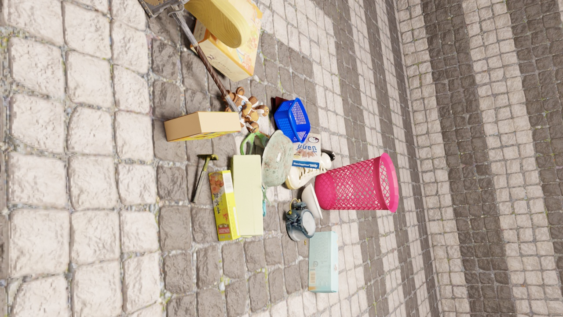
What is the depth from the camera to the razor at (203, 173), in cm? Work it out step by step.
Edge pixels: (215, 154), (191, 201)
True size across the view ≈ 10.9 cm
Size in the image = √((215 - 191)² + (201 - 154)²) = 53 px
Focal length ≈ 400 px
Distance = focal length · true size / size in the image = 400 · 10.9 / 53 = 82.3 cm
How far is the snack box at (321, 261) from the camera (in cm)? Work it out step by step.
Edge pixels: (323, 231), (323, 293)
True size across the view ≈ 18.0 cm
Size in the image = 293 - 231 = 62 px
Distance = focal length · true size / size in the image = 400 · 18.0 / 62 = 116.1 cm
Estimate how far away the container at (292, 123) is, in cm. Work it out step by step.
Edge pixels: (295, 98), (295, 142)
True size across the view ≈ 12.6 cm
Size in the image = 142 - 98 = 44 px
Distance = focal length · true size / size in the image = 400 · 12.6 / 44 = 114.5 cm
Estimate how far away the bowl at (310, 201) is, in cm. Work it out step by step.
Edge pixels: (308, 184), (320, 218)
True size across the view ≈ 10.7 cm
Size in the image = √((320 - 308)² + (218 - 184)²) = 36 px
Distance = focal length · true size / size in the image = 400 · 10.7 / 36 = 118.9 cm
